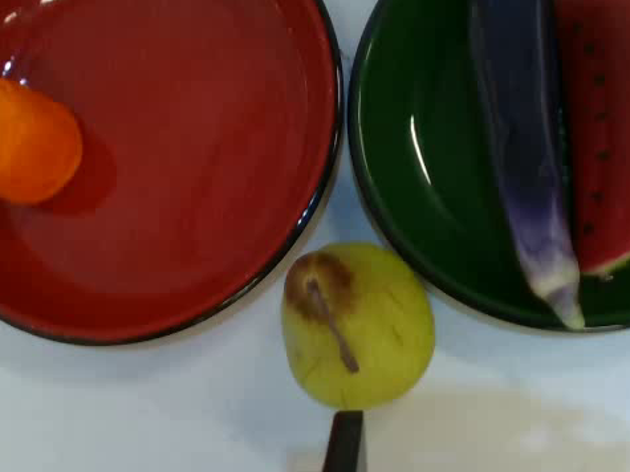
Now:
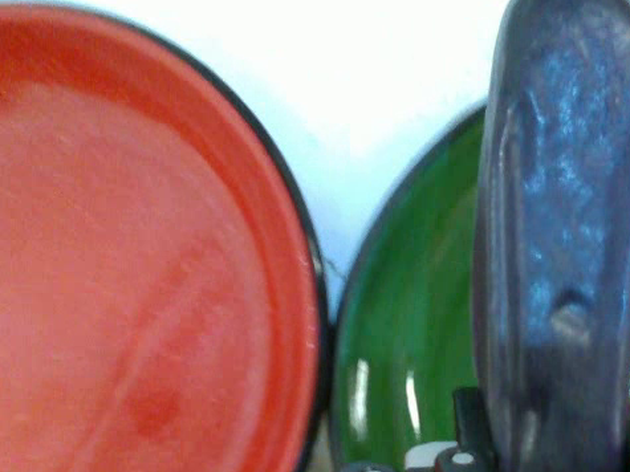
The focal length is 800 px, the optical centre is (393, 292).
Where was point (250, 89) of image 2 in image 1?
out of view
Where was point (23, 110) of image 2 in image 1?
out of view
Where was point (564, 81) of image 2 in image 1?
out of view
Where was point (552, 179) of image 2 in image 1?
out of view
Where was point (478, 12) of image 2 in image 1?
out of view
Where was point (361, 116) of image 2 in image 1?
out of view
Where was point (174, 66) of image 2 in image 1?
out of view
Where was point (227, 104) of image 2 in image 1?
out of view
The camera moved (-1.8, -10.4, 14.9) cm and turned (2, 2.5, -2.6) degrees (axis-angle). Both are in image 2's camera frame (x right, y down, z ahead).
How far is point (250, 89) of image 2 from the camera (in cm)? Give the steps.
Same point in image 1: out of view, so can't triangulate
Depth by eye ≈ 30.8 cm
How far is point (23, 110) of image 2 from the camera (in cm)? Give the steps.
Same point in image 1: out of view, so can't triangulate
Depth by eye ≈ 30.9 cm
